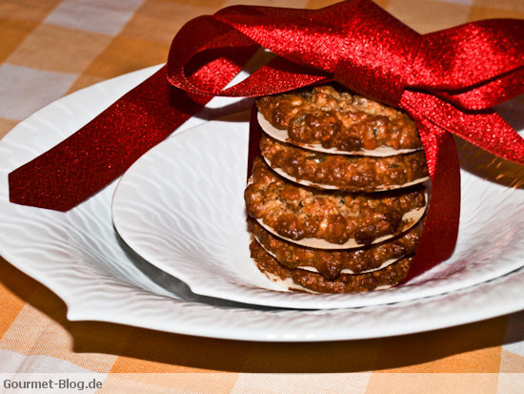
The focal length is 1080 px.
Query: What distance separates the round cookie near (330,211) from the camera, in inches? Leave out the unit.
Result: 15.9
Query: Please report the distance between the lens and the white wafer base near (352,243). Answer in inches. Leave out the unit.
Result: 15.8
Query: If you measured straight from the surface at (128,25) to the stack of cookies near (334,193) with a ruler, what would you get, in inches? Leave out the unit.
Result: 10.4
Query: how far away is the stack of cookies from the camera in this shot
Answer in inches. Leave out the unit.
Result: 16.1
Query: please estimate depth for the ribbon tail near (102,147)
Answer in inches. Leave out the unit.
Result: 18.5
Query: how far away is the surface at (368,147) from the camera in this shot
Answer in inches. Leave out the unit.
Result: 15.2
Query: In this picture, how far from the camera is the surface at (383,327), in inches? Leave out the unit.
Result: 14.1
